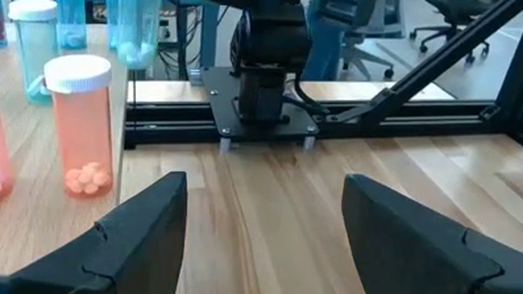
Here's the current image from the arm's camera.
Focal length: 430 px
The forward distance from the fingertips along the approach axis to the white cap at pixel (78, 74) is 6.8 cm.
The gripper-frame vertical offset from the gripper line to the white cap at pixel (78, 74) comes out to 1.5 cm up.
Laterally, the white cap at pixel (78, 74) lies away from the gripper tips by 7.2 cm left.
